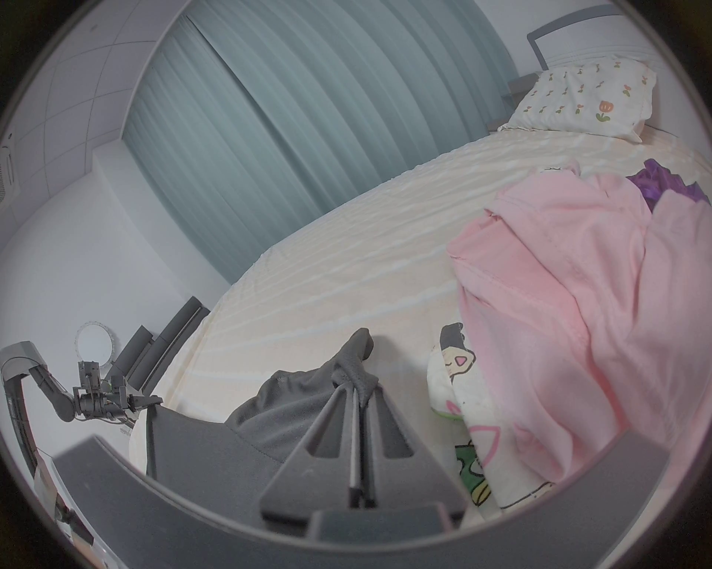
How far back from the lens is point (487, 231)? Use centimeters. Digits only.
11.0
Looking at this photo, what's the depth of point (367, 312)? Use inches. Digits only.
9.4
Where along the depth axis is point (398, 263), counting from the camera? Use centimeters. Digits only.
28.2
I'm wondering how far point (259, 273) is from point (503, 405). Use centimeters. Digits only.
93.5
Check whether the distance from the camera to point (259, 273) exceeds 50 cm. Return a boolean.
True
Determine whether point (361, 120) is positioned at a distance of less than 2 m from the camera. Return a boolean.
True
